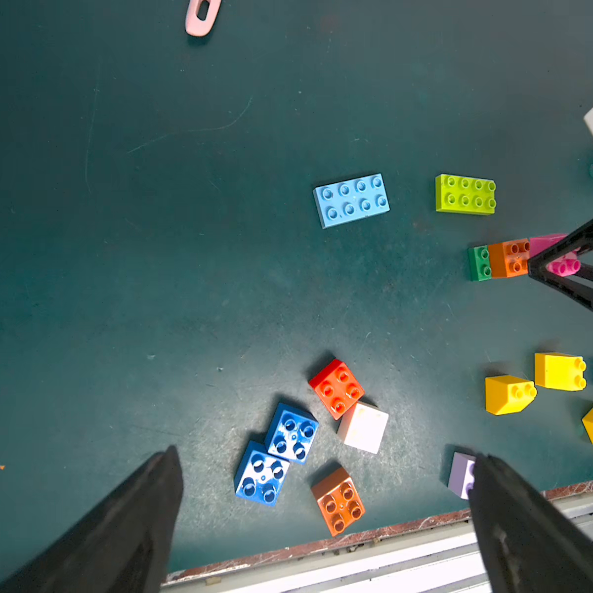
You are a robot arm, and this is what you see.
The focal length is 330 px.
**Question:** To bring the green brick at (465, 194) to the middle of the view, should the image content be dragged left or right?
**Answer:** Left.

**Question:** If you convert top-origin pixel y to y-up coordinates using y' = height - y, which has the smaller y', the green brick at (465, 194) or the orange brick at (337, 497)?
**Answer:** The orange brick.

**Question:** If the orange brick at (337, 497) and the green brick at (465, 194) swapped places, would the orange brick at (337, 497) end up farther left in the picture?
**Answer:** No.

